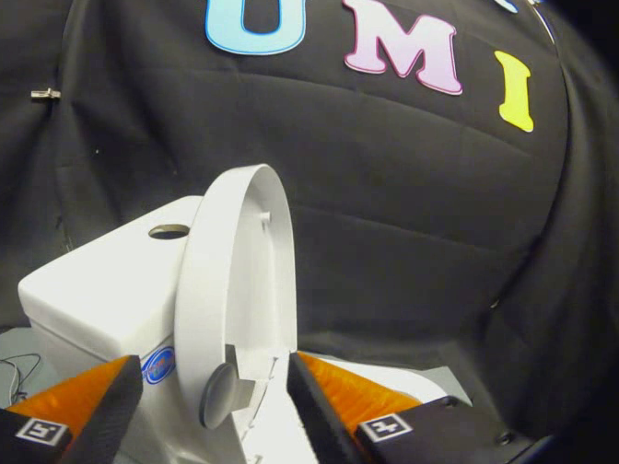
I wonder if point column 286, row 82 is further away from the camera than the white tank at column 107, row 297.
Yes
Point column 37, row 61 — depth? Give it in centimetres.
48.2 cm
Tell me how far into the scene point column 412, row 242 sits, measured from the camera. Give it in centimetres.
86.6 cm
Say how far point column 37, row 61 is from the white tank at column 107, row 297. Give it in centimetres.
98.4 cm
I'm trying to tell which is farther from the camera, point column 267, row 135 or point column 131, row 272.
Point column 267, row 135
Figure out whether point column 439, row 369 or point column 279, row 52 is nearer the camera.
Point column 279, row 52
